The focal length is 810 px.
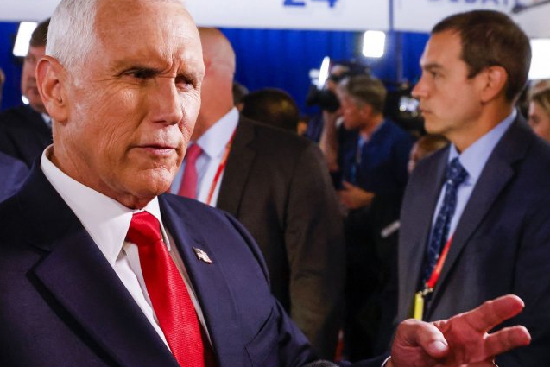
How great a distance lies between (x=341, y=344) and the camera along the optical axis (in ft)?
15.3

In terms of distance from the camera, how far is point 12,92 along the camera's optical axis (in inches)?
394

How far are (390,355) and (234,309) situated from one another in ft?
0.87

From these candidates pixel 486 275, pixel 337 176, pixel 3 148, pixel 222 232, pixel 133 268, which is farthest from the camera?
pixel 337 176

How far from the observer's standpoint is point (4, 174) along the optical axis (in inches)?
81.7

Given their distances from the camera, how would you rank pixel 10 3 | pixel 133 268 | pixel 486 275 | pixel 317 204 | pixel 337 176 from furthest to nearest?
pixel 337 176, pixel 10 3, pixel 317 204, pixel 486 275, pixel 133 268

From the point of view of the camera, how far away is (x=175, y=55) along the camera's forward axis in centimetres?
123

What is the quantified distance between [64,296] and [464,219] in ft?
4.41

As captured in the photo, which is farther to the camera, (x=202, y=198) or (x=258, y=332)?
(x=202, y=198)

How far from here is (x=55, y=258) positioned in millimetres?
1163

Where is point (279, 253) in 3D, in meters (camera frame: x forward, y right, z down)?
(2.60, 0.01, 0.23)

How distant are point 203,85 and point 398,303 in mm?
944

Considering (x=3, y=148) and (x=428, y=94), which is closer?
(x=428, y=94)

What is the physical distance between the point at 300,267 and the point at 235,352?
1302 millimetres

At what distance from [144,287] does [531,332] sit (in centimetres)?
120

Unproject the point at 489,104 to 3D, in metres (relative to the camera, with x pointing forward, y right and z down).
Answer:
(2.41, 0.64, -0.24)

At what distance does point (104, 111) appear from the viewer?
1208 millimetres

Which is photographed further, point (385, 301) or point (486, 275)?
point (385, 301)

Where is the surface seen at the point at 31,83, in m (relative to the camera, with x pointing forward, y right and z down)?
(3.42, -1.04, -0.43)

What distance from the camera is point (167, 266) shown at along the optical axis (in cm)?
126

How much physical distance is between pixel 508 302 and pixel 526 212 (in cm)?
107

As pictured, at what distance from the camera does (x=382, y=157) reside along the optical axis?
15.8 feet

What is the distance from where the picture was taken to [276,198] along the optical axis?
2.56 m
